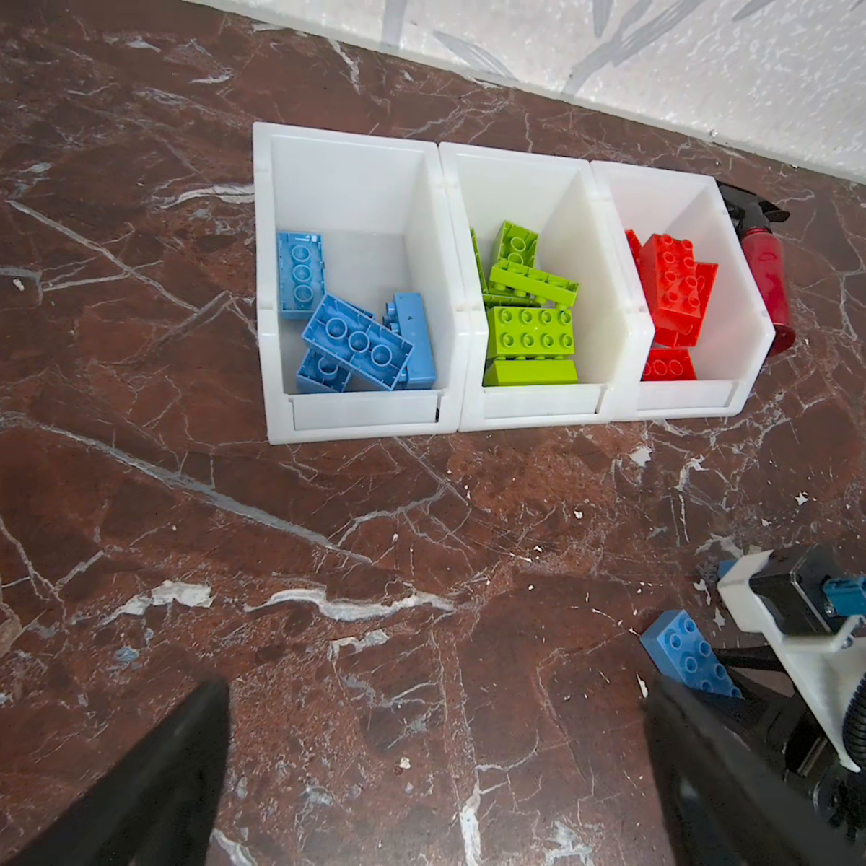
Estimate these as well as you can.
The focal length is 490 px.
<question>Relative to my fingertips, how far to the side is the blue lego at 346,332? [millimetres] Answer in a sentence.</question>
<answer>Measured sideways from the fingers, the position of the blue lego at 346,332 is 53 mm left.</answer>
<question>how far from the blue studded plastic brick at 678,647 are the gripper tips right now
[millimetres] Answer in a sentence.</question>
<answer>The separation between the fingertips and the blue studded plastic brick at 678,647 measures 293 mm.</answer>
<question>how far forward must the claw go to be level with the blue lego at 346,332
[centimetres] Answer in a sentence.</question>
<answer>The forward distance from the fingertips along the tool axis to the blue lego at 346,332 is 23.9 cm.</answer>
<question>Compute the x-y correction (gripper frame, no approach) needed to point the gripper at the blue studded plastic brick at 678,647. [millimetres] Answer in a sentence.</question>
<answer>The sideways and vertical offset from the gripper's axis to the blue studded plastic brick at 678,647 is 164 mm right and 178 mm down.</answer>
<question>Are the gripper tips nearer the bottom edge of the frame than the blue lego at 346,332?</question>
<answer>Yes.</answer>
